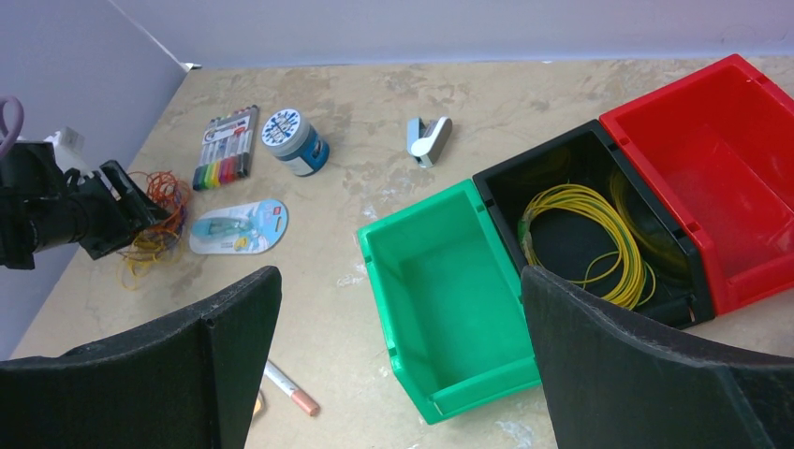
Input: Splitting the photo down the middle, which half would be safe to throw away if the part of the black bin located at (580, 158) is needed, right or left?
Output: left
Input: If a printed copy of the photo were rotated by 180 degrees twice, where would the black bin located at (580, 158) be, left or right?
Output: right
